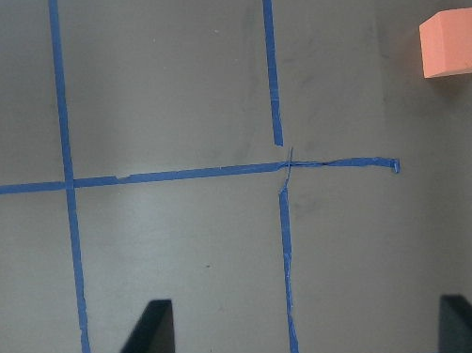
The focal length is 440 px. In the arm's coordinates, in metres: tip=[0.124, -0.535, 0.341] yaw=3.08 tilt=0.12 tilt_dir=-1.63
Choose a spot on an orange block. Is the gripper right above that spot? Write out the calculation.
Orange block: pixel (462, 40)
Spot straight below the gripper: (284, 207)
Gap right in the image ≈ 0.179 m
Gap up in the image ≈ 0.170 m
Image right, in the arm's axes = (cos(yaw), sin(yaw)) = (cos(3.08), sin(3.08)) = (-0.998, 0.062)
Image up, in the arm's axes = (-sin(yaw), cos(yaw)) = (-0.062, -0.998)
Move = gap right × image right + gap up × image up = 0.179 × (-0.998, 0.062) + 0.170 × (-0.062, -0.998) = (-0.189, -0.159) m
New position = tip + move = (0.124, -0.535) + (-0.189, -0.159) = (-0.065, -0.694) m
Length of the move = √((-0.189)² + (-0.159)²) = 0.247 m
Lined up (within 0.02 m)? 0.247 ≥ 0.02, so no
